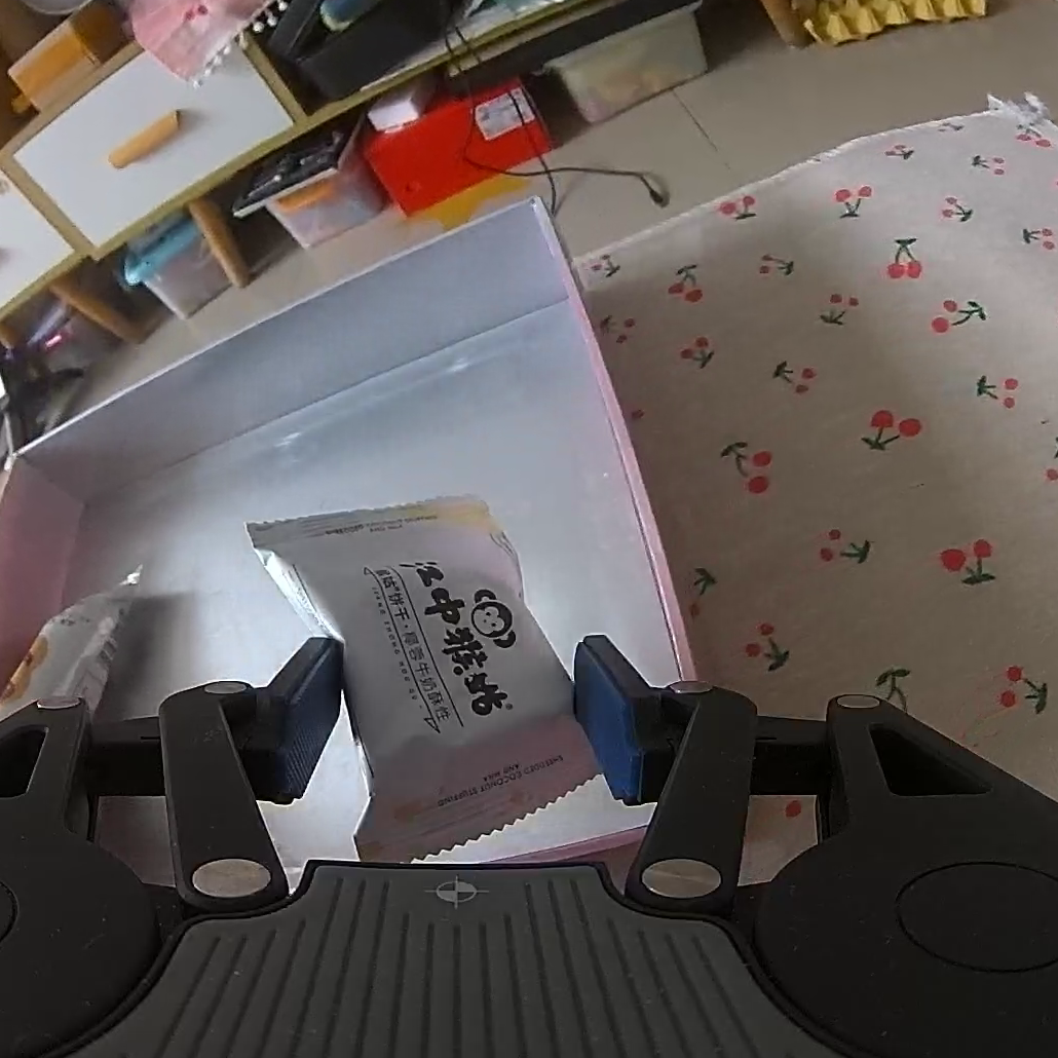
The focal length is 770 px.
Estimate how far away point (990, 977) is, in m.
0.037
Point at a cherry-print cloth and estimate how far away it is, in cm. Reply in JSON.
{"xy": [949, 407], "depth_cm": 17.5}
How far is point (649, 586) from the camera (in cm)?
19.0
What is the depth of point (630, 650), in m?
0.181
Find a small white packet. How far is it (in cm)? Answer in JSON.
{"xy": [469, 737], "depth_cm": 11.4}
